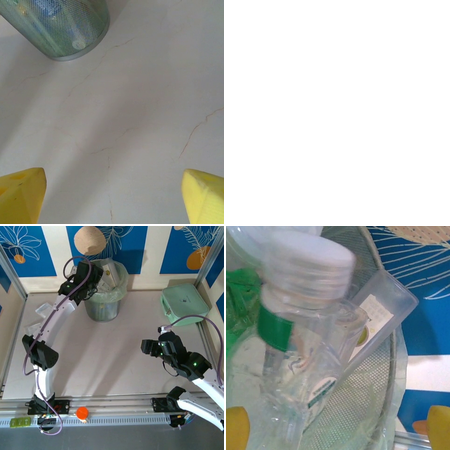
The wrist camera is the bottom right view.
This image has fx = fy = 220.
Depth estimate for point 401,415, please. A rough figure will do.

About 66 cm.

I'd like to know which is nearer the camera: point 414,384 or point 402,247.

Point 402,247.

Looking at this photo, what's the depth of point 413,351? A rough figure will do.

About 44 cm.

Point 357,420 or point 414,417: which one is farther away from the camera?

Point 414,417.

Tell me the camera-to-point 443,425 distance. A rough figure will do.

About 8 cm.

